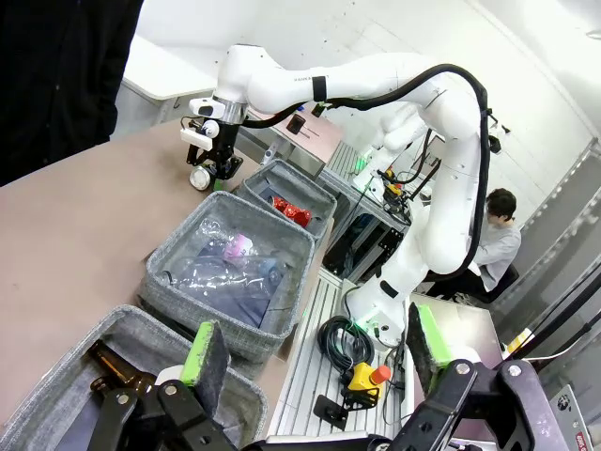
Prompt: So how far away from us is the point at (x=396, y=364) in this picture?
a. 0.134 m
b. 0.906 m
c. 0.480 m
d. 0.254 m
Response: b

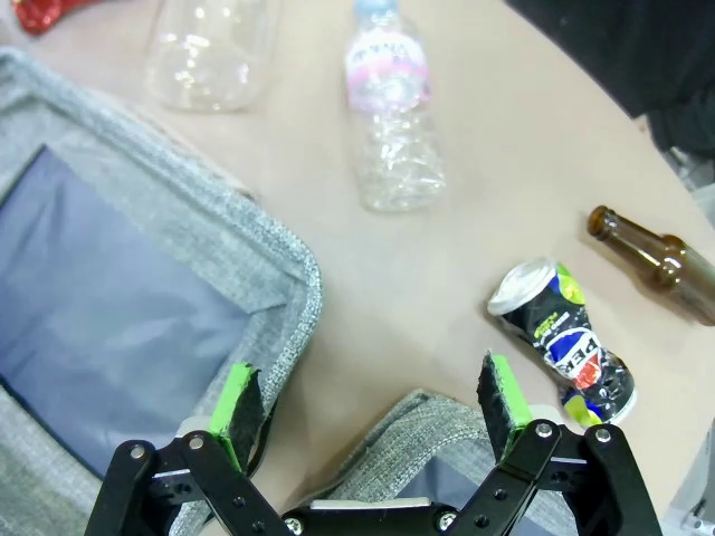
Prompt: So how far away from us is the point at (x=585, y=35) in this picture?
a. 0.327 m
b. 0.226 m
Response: a

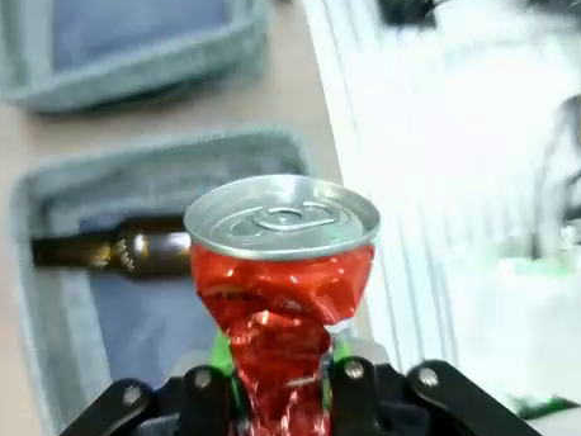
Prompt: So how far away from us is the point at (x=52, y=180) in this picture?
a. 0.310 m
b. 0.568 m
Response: a

